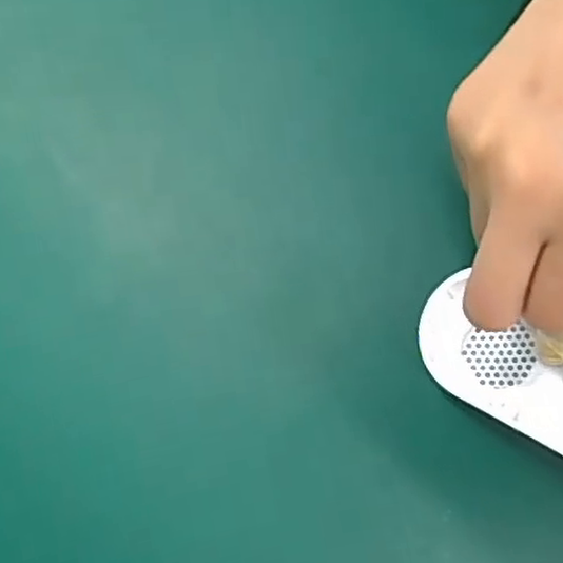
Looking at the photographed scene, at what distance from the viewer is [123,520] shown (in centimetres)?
40.9

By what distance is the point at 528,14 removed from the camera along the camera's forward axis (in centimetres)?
23.8

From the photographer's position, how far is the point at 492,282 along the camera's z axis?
23.3 centimetres

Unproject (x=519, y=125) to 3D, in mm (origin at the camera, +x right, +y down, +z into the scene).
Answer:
(69, -45, 215)

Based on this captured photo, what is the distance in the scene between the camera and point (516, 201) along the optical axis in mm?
212

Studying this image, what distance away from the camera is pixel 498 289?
0.770 ft

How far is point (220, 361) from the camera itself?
1.478 feet

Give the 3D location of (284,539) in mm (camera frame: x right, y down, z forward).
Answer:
(3, 163, 501)

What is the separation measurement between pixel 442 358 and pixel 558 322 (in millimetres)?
53

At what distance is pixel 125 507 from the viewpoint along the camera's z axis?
41.0 cm

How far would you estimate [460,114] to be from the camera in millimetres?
236

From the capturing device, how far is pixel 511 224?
0.712ft

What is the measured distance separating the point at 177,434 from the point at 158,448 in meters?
0.013

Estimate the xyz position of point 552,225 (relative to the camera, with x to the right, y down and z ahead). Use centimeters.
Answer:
(7.7, -1.6, 21.2)
